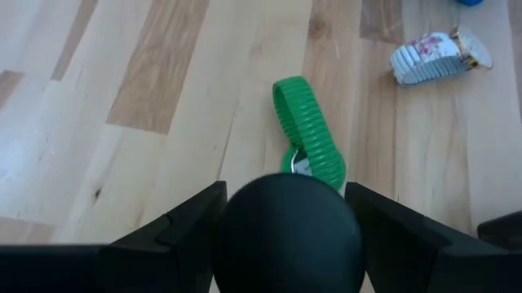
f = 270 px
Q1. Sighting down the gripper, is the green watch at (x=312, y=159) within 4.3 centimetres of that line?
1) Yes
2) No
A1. 1

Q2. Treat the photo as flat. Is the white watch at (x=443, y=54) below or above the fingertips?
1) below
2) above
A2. 2

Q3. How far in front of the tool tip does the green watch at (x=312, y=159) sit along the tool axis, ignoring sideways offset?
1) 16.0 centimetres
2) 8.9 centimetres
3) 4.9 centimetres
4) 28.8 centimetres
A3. 3

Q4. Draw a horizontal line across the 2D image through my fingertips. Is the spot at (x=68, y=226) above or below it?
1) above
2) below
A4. 2

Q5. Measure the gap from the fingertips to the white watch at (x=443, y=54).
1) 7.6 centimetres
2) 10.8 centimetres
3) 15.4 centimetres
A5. 3

